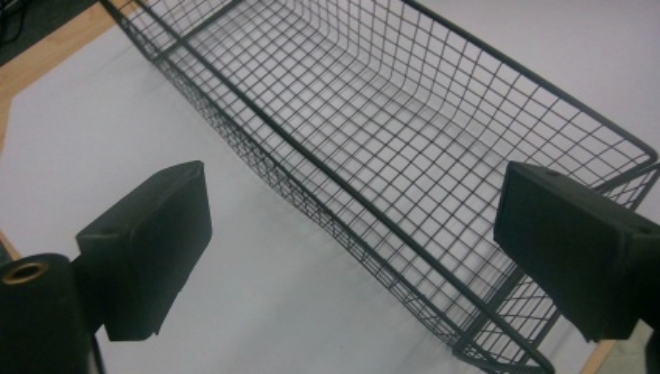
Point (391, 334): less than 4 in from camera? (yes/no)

No.

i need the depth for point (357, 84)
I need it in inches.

Looks like 12.0 in.

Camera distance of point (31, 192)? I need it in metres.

About 0.292 m from the camera.

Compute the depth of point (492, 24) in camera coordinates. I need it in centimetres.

Approximately 32.0 cm.

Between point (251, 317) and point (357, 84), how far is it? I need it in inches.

They're about 8.4 in apart.

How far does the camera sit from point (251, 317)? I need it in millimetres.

Close to 242 mm.

